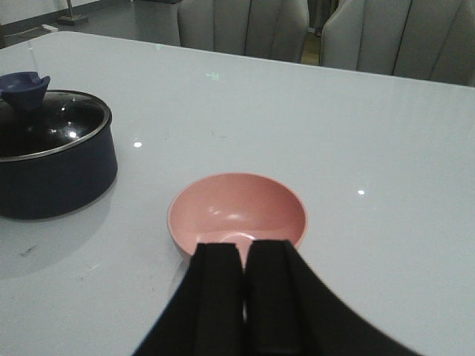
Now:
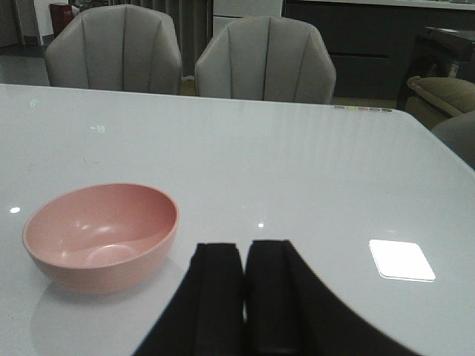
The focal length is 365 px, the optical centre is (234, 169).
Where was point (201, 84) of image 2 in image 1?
[327, 46]
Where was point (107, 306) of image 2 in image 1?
hidden
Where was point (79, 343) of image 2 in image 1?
hidden
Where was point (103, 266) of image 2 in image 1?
hidden
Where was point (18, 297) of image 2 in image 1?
[158, 268]
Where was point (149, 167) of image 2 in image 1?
[272, 149]
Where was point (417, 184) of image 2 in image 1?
out of view
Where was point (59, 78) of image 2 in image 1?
[188, 35]
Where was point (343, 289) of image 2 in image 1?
out of view
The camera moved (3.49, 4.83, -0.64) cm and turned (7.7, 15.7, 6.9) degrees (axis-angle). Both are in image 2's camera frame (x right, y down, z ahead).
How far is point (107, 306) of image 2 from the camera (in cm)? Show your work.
Same point in image 1: hidden, so can't triangulate
Depth by eye ≈ 32.4 cm
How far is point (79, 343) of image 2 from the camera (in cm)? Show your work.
Same point in image 1: hidden, so can't triangulate
Depth by eye ≈ 29.2 cm
